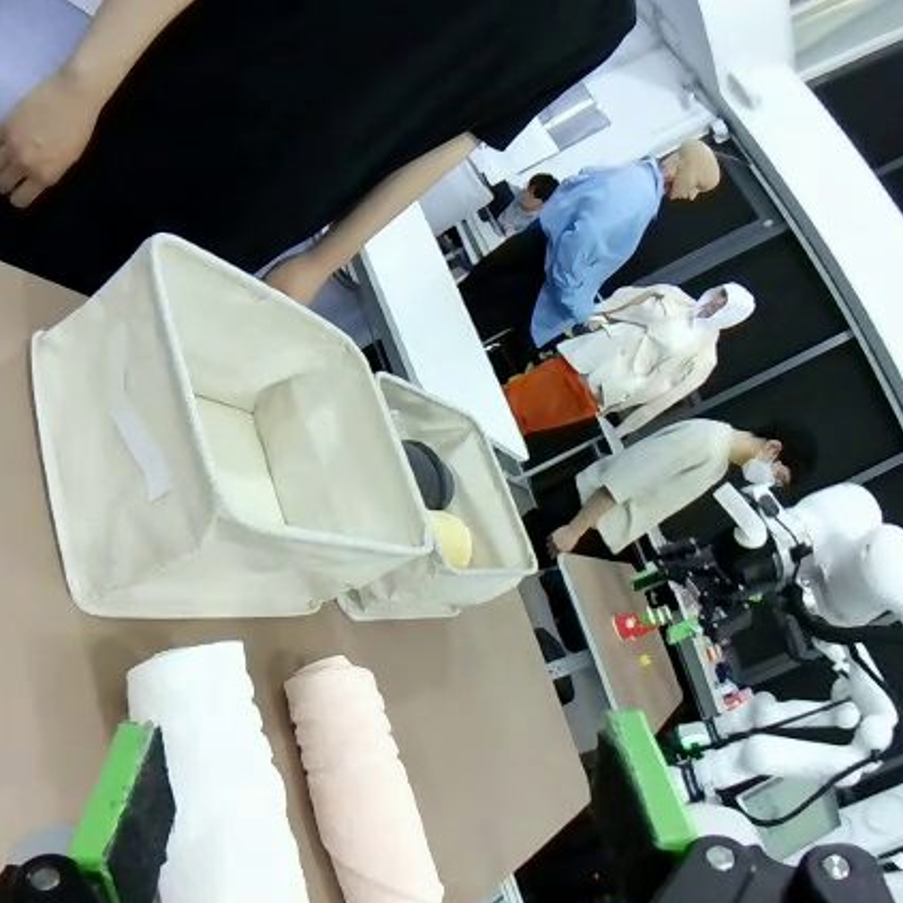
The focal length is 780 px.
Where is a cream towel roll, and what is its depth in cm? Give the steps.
Pixel: (370, 829)
Edges: (314, 809), (408, 780)
Size in pixels = sqrt((408 - 314)**2 + (809 - 780)**2) = 98 px
True size ~ 7.4 cm
Distance = focal length * true size / size in pixels = 780 * 7.4 / 98 = 58.9 cm
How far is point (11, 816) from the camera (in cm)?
35.7
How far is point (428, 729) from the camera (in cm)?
77.6
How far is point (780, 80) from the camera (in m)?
3.33
